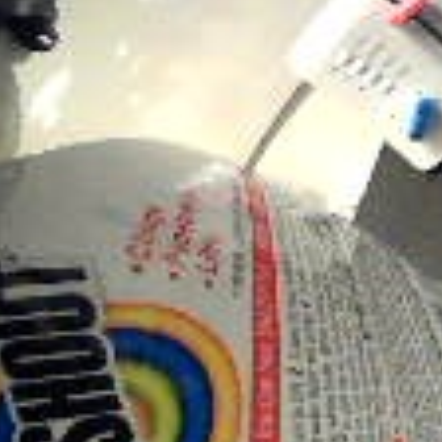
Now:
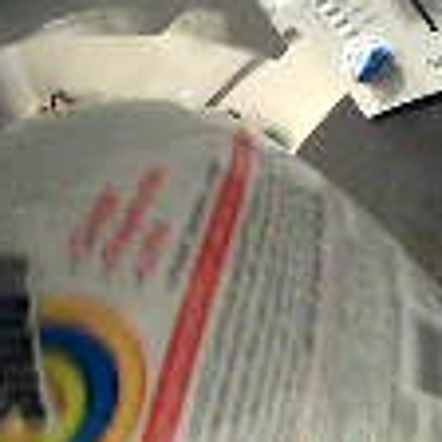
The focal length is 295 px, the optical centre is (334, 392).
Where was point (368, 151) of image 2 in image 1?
[433, 206]
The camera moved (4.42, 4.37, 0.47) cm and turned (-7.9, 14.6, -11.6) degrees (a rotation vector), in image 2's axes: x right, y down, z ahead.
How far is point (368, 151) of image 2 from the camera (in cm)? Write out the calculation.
Same point in image 1: (433, 206)
Lens distortion: too large to triangulate
Depth by eye ≈ 24.0 cm
